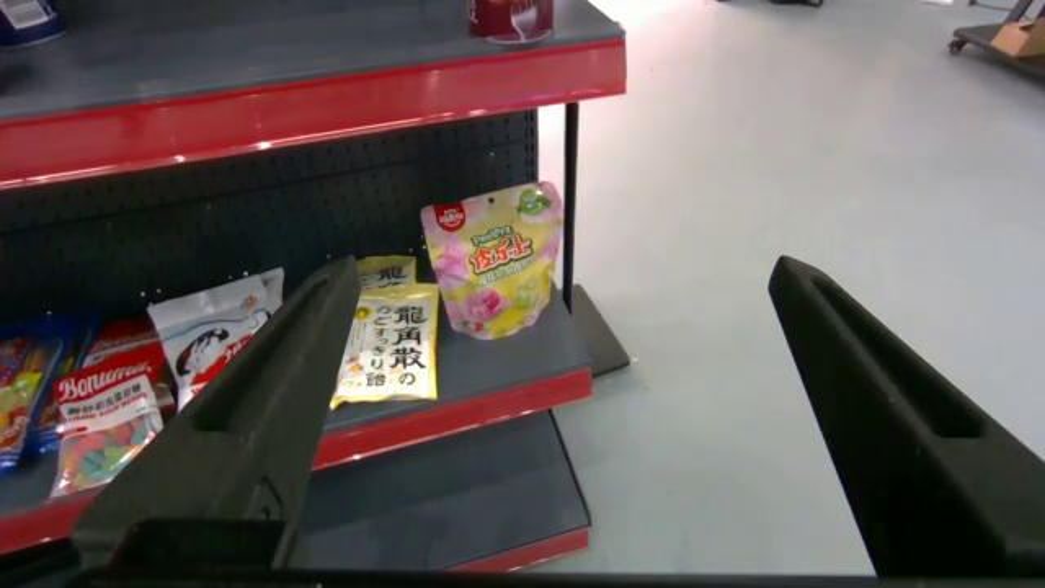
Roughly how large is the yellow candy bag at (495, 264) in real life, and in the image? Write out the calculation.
Physical size ≈ 15.8 cm
Edges: (438, 278), (557, 251)
Apparent size = √((557 − 438)² + (278 − 251)²) = 122 px
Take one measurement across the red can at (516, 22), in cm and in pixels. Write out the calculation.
Physical size ≈ 6.0 cm
Edges: (471, 22), (552, 22)
Apparent size = 552 − 471 = 81 px
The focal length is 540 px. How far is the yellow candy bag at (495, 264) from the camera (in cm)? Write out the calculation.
Depth = focal length × physical size ÷ apparent size = 540 × 15.8 ÷ 122 = 69.9 cm
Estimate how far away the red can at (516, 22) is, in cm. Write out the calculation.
Depth = focal length × physical size ÷ apparent size = 540 × 6.0 ÷ 81 = 40.0 cm
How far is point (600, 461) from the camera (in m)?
1.230
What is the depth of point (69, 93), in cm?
35.3
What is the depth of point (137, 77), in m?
0.371
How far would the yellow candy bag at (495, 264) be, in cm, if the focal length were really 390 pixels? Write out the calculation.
Depth = focal length × physical size ÷ apparent size = 390 × 15.8 ÷ 122 = 50.5 cm
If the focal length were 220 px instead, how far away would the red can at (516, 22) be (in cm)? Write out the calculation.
Depth = focal length × physical size ÷ apparent size = 220 × 6.0 ÷ 81 = 16.3 cm
